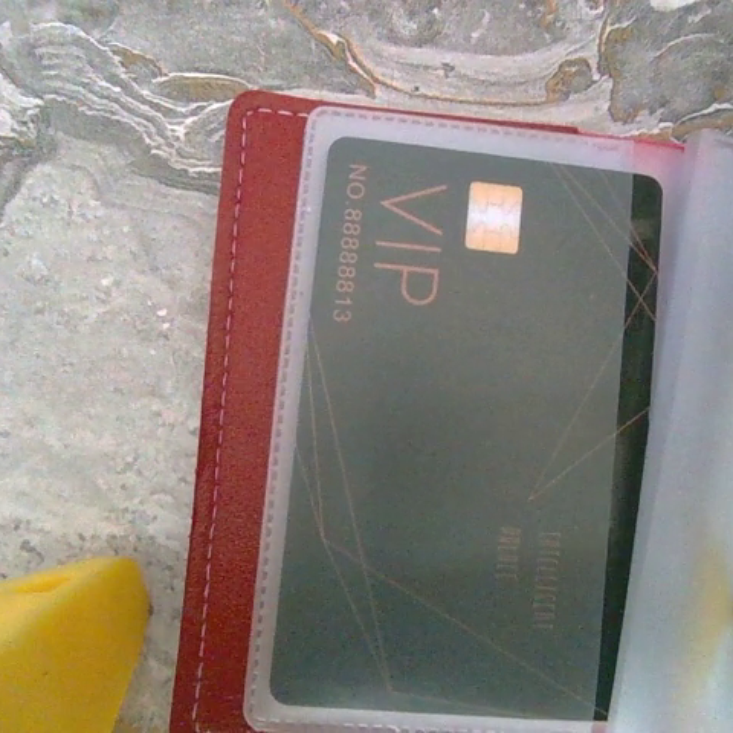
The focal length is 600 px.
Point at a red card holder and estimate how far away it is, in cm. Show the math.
Pixel: (235, 458)
Edges: (202, 410), (272, 417)
Size in pixels = √((272 - 202)² + (417 - 410)²) = 70 px
Actual size ≈ 1.1 cm
Depth = focal length × actual size / size in pixels = 600 × 1.1 / 70 = 9.4 cm
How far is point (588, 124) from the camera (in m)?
0.11
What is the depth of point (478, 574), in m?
0.10
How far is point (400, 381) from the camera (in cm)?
9.7
